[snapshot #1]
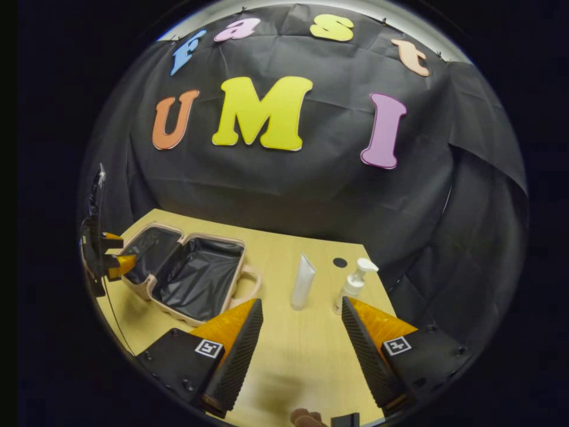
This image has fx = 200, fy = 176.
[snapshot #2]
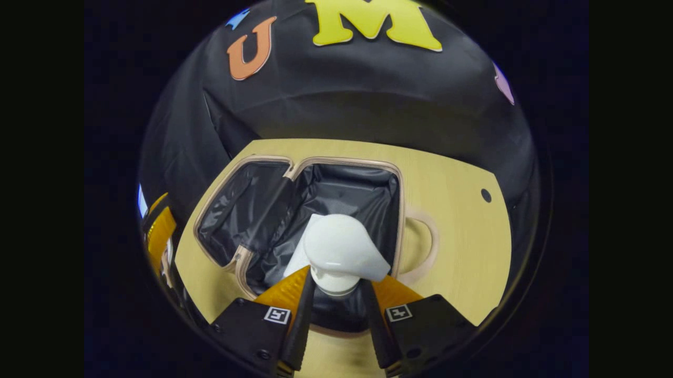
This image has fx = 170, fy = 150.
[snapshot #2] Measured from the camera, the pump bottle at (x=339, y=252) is 3.5 in away.
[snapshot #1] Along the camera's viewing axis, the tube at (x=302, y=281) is 15.9 in out.
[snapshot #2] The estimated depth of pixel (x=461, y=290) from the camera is 8.1 in.
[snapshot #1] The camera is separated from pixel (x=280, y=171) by 28.0 in.
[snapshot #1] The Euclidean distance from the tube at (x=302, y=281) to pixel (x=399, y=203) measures 23.6 in.
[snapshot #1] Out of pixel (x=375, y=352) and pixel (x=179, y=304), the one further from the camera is pixel (x=179, y=304).
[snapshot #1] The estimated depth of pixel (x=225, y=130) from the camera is 25.6 in.
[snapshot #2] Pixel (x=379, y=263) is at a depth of 3.6 in.
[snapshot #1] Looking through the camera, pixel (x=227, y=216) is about 31.9 in away.
